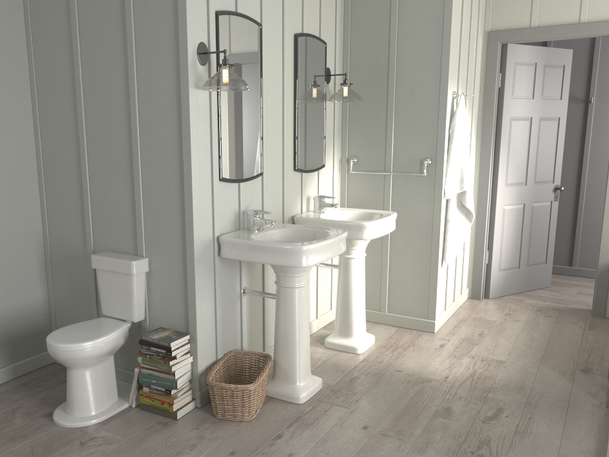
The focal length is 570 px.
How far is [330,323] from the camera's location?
433 centimetres

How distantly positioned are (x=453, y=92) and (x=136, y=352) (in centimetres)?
270

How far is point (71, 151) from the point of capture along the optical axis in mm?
3149

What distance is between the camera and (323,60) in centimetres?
386

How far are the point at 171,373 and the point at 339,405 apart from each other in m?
0.91

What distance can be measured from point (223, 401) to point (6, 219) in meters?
1.62

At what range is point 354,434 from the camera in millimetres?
2750

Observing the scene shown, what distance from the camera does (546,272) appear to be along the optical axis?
5371 mm

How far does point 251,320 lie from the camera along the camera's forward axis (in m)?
3.37

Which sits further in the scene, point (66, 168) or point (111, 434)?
point (66, 168)

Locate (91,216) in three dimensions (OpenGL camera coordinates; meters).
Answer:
(-1.20, 0.07, -3.15)

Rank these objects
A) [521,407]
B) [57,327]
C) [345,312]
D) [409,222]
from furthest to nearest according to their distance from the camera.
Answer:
1. [409,222]
2. [345,312]
3. [57,327]
4. [521,407]

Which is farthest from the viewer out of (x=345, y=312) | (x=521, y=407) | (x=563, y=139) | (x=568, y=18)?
(x=563, y=139)

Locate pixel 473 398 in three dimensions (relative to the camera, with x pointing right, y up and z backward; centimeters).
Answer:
(92, -93, -316)

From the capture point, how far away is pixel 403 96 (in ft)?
13.2

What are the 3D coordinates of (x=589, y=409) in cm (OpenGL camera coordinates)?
(149, -95, -306)

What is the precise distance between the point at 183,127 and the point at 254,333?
4.40 feet

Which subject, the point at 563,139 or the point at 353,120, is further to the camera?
the point at 563,139

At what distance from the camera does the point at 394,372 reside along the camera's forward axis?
346cm

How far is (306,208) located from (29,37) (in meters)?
1.96

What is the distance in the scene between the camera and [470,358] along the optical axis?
3.72 m

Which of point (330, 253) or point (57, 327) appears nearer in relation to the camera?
point (330, 253)

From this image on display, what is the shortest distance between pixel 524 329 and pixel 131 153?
10.0 ft
